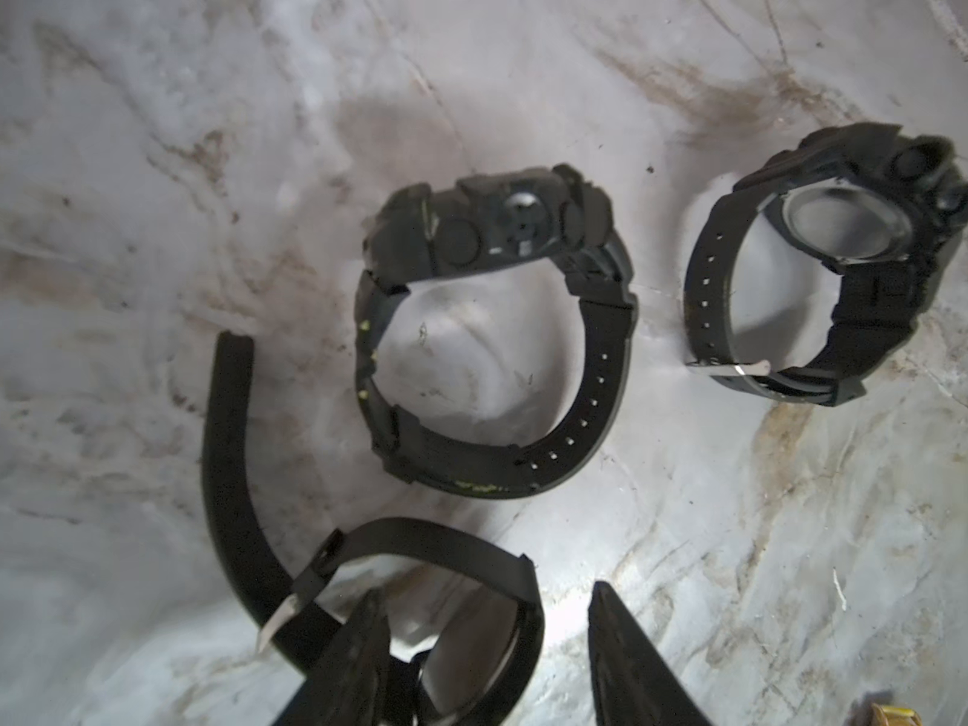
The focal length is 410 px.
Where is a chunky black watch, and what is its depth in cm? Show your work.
Position in the image: (860, 170)
Endpoints: (719, 199), (923, 311)
Size in pixels = sqrt((923 - 719)^2 + (311 - 199)^2) = 233 px
Physical size: about 7.3 cm
Depth = focal length * physical size / size in pixels = 410 * 7.3 / 233 = 12.8 cm
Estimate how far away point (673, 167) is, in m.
0.147
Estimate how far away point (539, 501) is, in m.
0.134
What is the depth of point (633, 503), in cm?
14.4
